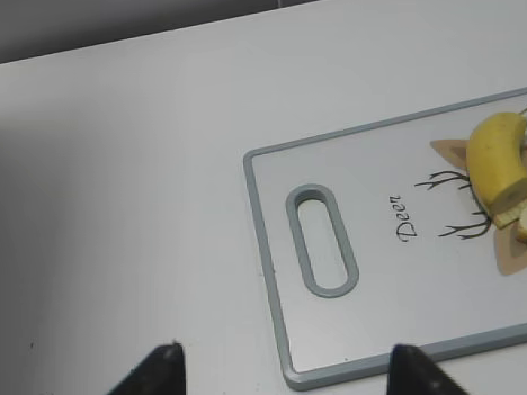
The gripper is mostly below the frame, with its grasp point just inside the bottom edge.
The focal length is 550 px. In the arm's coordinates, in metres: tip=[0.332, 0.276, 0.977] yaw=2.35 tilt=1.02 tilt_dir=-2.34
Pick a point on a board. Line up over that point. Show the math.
Board: pixel (417, 290)
Spot straight below the gripper: below the picture
Offset right in the picture ~ 0.084 m
Offset up in the picture ~ 0.152 m
Picture right, in the arm's axes = (cos(yaw), sin(yaw)) = (cos(2.35), sin(2.35)) = (-0.703, 0.711)
Picture up, in the arm's axes = (-sin(yaw), cos(yaw)) = (-0.711, -0.703)
Move = offset right * picture right + offset up * picture up = 0.084 * (-0.703, 0.711) + 0.152 * (-0.711, -0.703) = (-0.167, -0.047) m
Goal = tip + move = (0.332, 0.276) + (-0.167, -0.047) = (0.165, 0.229) m
Length of the move = sqrt((-0.167)**2 + (-0.047)**2) = 0.173 m
Lined up before moving (within 0.02 m)? 0.173 >= 0.02, so no
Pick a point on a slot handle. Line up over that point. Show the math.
Slot handle: pixel (323, 241)
Spot straight below the gripper: below the picture
Offset right in the picture ~ 0.025 m
Offset up in the picture ~ 0.202 m
Picture right, in the arm's axes = (cos(yaw), sin(yaw)) = (cos(2.35), sin(2.35)) = (-0.703, 0.711)
Picture up, in the arm's axes = (-sin(yaw), cos(yaw)) = (-0.711, -0.703)
Move = offset right * picture right + offset up * picture up = 0.025 * (-0.703, 0.711) + 0.202 * (-0.711, -0.703) = (-0.161, -0.124) m
Goal = tip + move = (0.332, 0.276) + (-0.161, -0.124) = (0.171, 0.152) m
Length of the move = sqrt((-0.161)**2 + (-0.124)**2) = 0.203 m
Lined up before moving (within 0.02 m)? 0.203 >= 0.02, so no
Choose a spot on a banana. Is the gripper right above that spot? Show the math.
Banana: pixel (503, 162)
Spot straight below the gripper: below the picture
Offset right in the picture ~ 0.151 m
Offset up in the picture ~ 0.236 m
Picture right, in the arm's axes = (cos(yaw), sin(yaw)) = (cos(2.35), sin(2.35)) = (-0.703, 0.711)
Picture up, in the arm's axes = (-sin(yaw), cos(yaw)) = (-0.711, -0.703)
Move = offset right * picture right + offset up * picture up = 0.151 * (-0.703, 0.711) + 0.236 * (-0.711, -0.703) = (-0.274, -0.059) m
Goal = tip + move = (0.332, 0.276) + (-0.274, -0.059) = (0.058, 0.217) m
Length of the move = sqrt((-0.274)**2 + (-0.059)**2) = 0.280 m
Lined up (within 0.02 m)? 0.280 >= 0.02, so no
